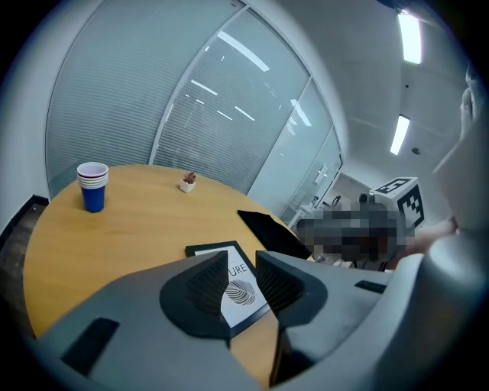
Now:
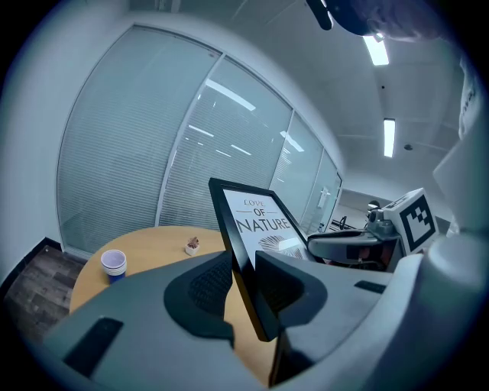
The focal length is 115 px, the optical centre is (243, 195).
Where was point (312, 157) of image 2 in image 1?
[318, 133]
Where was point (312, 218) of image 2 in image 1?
[305, 194]
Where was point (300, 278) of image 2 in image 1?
on the gripper
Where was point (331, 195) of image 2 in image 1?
[328, 176]
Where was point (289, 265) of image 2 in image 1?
on the gripper
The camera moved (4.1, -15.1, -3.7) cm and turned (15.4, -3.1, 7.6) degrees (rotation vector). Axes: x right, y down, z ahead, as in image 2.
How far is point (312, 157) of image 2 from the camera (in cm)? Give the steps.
Same point in image 1: (318, 133)
Lens distortion: too large to triangulate
Depth ≈ 181.1 cm
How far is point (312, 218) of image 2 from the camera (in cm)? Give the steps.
Same point in image 1: (305, 194)
Lens distortion: too large to triangulate
Depth ≈ 234.4 cm
